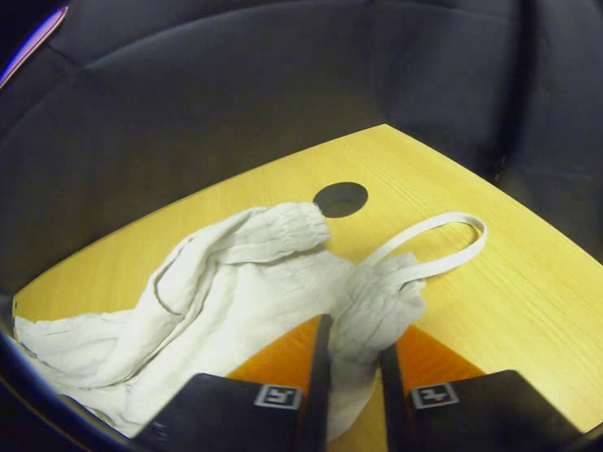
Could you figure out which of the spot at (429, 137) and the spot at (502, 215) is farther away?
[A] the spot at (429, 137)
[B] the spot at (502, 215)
[A]

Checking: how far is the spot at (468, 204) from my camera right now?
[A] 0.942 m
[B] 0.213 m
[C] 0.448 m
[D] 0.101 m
[B]

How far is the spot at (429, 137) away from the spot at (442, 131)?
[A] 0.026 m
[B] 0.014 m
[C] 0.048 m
[A]

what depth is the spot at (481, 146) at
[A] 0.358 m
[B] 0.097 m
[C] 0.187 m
[A]

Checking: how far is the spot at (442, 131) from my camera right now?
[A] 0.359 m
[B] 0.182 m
[A]

